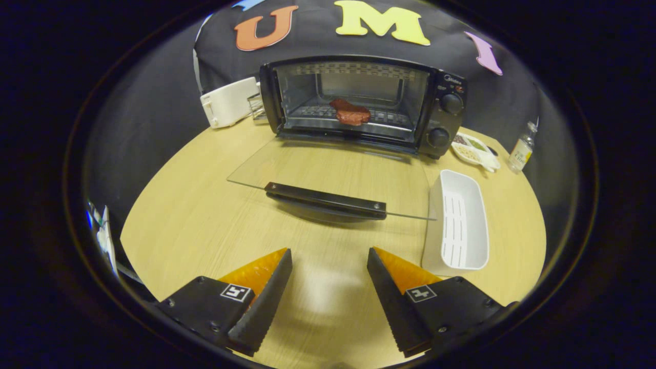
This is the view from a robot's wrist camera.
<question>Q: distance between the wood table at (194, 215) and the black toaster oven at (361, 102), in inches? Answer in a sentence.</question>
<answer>Taking depth into account, the wood table at (194, 215) and the black toaster oven at (361, 102) are 20.0 inches apart.</answer>
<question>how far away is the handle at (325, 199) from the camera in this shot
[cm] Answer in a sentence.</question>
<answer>The depth of the handle at (325, 199) is 16.2 centimeters.</answer>
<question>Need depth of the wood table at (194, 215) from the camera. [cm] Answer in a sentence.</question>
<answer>From the lens, the wood table at (194, 215) is about 20.7 centimeters away.</answer>
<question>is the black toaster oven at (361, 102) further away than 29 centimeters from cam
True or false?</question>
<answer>True.</answer>
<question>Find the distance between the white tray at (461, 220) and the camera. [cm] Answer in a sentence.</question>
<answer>The range from the camera to the white tray at (461, 220) is 17.6 centimeters.</answer>
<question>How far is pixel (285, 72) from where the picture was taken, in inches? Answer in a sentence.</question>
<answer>The camera sees pixel (285, 72) at a depth of 9.1 inches.</answer>
